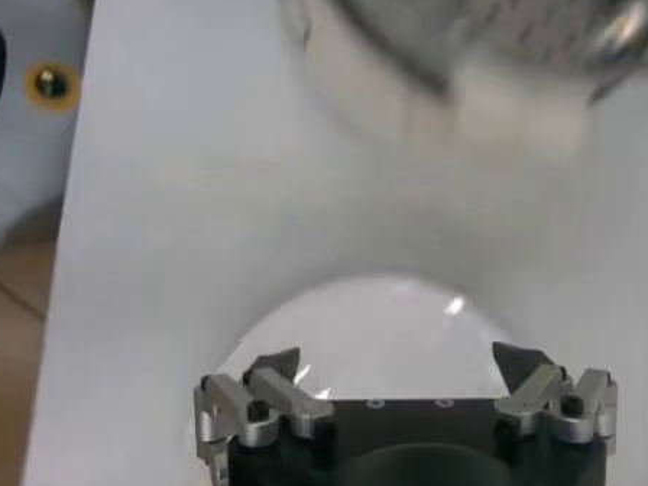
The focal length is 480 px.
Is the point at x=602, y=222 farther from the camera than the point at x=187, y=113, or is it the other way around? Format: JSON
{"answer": "point at x=602, y=222"}

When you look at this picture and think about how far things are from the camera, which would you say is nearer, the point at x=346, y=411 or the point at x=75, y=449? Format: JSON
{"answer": "point at x=346, y=411"}

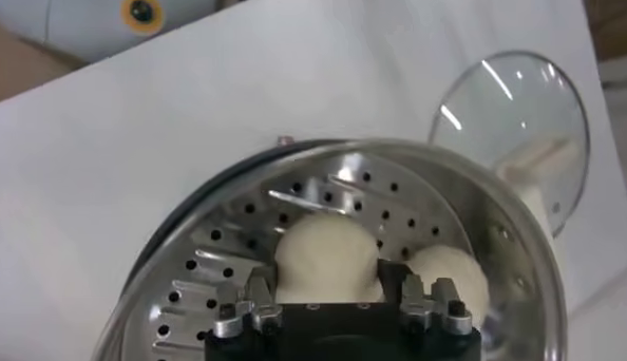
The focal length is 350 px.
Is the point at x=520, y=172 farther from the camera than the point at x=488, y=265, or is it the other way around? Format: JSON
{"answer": "point at x=520, y=172"}

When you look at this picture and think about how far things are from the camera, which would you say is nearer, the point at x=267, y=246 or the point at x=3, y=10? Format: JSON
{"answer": "point at x=267, y=246"}

